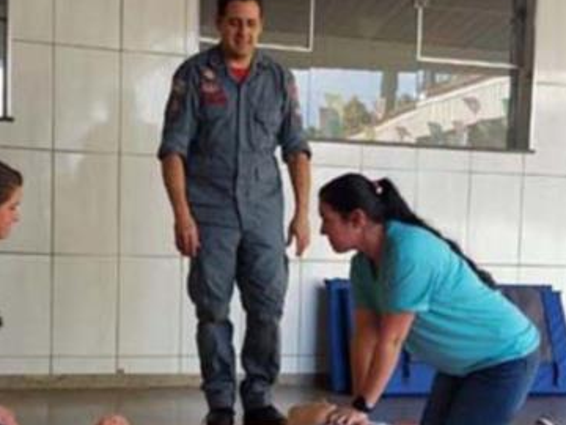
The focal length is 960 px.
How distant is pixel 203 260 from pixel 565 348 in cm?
241

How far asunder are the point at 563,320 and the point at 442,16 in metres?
1.79

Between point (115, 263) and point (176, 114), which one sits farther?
point (115, 263)

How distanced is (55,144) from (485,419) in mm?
2656

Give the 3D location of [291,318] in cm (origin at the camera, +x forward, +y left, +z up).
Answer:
(500, -4, -55)

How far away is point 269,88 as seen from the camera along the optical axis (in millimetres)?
3781

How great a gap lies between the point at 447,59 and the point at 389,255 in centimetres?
289

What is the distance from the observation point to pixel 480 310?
2858 mm

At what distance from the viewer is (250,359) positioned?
368 centimetres

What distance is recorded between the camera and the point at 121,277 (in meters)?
4.73

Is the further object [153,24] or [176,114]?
[153,24]

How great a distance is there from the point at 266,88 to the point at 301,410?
4.53 ft

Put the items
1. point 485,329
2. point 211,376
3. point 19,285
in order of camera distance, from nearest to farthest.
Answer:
point 485,329 < point 211,376 < point 19,285

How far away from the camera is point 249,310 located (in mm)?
3727

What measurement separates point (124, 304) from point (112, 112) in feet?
3.09

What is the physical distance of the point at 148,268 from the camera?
4.77 metres

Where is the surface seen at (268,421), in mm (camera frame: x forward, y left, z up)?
(3571, 56, -779)

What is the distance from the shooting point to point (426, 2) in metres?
5.34

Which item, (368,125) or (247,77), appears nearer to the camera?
(247,77)

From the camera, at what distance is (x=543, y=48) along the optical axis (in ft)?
17.8

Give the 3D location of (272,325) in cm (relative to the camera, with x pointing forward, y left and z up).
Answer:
(369, 4, -43)

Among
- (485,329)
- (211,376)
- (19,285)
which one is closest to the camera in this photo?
(485,329)

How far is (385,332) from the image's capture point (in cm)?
271
